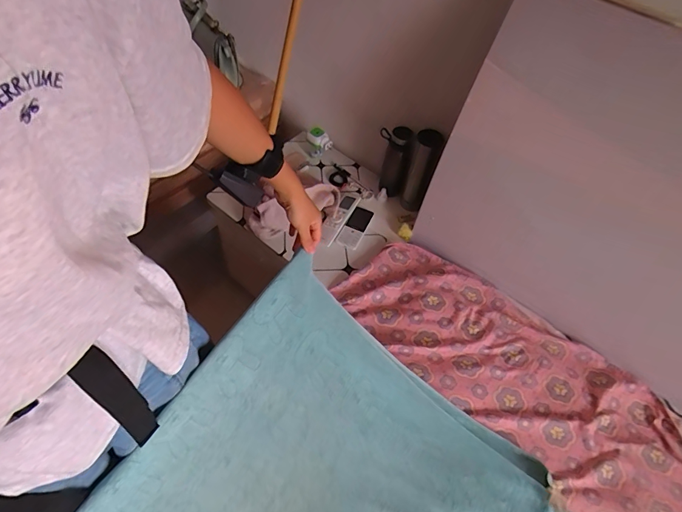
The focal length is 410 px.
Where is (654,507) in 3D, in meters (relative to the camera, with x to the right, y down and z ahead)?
(0.535, 0.429, 0.691)

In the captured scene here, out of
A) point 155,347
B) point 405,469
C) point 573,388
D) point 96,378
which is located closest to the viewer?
point 96,378

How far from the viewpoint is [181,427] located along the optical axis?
1.977ft

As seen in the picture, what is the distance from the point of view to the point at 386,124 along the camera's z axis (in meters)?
1.02

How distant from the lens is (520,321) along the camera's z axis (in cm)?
89.0

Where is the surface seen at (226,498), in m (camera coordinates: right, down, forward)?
(-0.176, 0.373, 0.625)

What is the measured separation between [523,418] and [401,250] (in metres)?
0.44

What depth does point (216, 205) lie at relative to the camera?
1066mm

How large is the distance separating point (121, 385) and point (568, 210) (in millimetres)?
771

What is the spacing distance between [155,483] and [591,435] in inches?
29.24

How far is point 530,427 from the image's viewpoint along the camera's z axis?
756mm

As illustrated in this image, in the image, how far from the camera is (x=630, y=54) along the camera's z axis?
2.119 ft

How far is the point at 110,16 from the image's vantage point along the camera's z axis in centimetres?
21.7

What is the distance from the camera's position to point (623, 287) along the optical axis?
0.80 meters

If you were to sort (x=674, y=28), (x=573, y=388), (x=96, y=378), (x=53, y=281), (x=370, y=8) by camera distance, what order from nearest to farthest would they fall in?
(x=53, y=281)
(x=96, y=378)
(x=674, y=28)
(x=573, y=388)
(x=370, y=8)

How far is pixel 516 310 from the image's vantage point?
0.91 meters

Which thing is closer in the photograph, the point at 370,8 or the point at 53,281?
the point at 53,281

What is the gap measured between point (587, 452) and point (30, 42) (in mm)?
924

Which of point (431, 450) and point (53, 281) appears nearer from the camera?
point (53, 281)

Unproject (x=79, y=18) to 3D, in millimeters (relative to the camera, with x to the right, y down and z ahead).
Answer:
(-119, -109, 185)

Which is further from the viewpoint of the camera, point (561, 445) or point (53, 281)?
point (561, 445)

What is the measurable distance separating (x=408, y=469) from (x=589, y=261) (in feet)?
1.77

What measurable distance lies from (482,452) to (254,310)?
477mm
